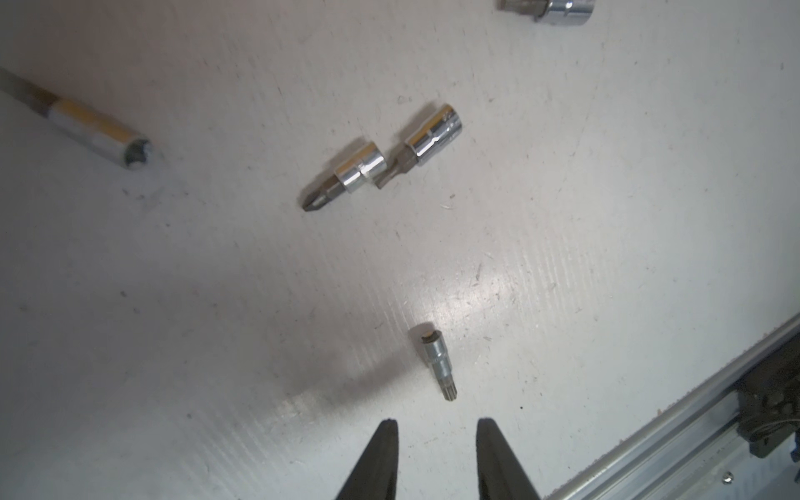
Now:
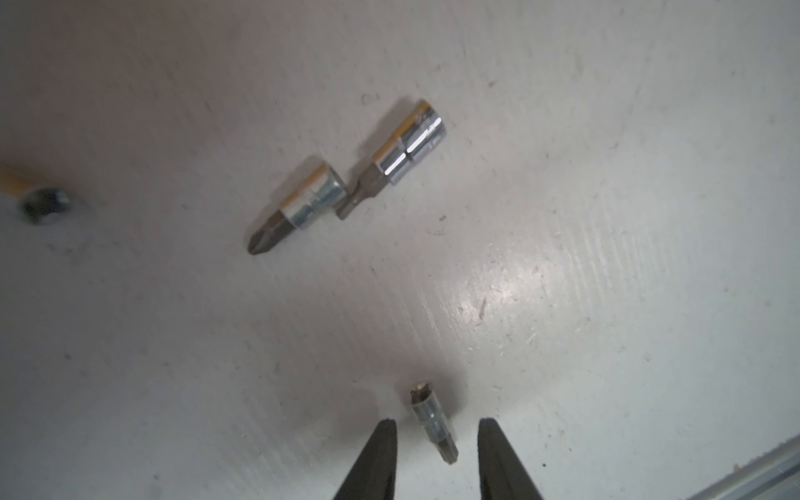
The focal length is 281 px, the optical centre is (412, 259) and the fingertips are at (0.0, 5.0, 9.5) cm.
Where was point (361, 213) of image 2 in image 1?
[391, 186]
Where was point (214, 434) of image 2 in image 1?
[249, 374]
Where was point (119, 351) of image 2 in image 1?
[173, 290]
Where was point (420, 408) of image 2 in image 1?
[429, 347]
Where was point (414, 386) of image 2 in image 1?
[424, 334]
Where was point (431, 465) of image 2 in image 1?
[433, 406]
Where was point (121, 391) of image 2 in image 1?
[169, 330]
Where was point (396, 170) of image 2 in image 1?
[425, 153]
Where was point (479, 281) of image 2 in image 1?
[477, 248]
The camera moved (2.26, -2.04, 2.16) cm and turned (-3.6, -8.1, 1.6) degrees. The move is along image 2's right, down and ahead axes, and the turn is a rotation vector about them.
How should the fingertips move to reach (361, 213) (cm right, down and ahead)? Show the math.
Same point in image 1: (391, 186)
Lens distortion: small
With the camera's turn undone = (391, 186) rotated by (3.6, 8.1, -1.6) degrees = (428, 167)
Disparity in x = 428 - 361 = 67 px
Pixels from centre = 428 - 412 = 16 px
Depth = (focal length * move right - pixels from centre * move ahead) / disparity = (281 * 2.26 - 16 * 2.16) / 67 = (635.06 - 34.56) / 67 = 600.5 / 67 = 9.0 cm
Right of the camera = (x - centre x) * depth / focal length = (361 - 412) * 9.0 / 281 = -1.6 cm
Down from the camera = (y - centre y) * depth / focal length = (213 - 259) * 9.0 / 281 = -1.5 cm
Offset = (right, down, depth) - fingertips = (-1.6, -1.5, 9.0) - (0.0, 5.0, 9.5) = (-1.6, -6.5, -0.5) cm
Between the fingers? no
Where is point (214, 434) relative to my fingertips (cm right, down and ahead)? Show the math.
Same point in image 1: (249, 374)
Lens distortion: small
With the camera's turn undone = (249, 374) rotated by (3.6, 8.1, -1.6) degrees = (304, 351)
Disparity in x = 304 - 214 = 90 px
Pixels from centre = 304 - 412 = -108 px
Depth = (focal length * move right - pixels from centre * move ahead) / disparity = (281 * 2.26 - (-108) * 2.16) / 90 = (635.06 - (-233.28)) / 90 = 868.34 / 90 = 9.6 cm
Right of the camera: about -6.9 cm
Down from the camera: about 5.6 cm
Offset = (right, down, depth) - fingertips = (-6.9, 5.6, 9.6) - (0.0, 5.0, 9.5) = (-6.9, 0.6, 0.1) cm
Between the fingers? no
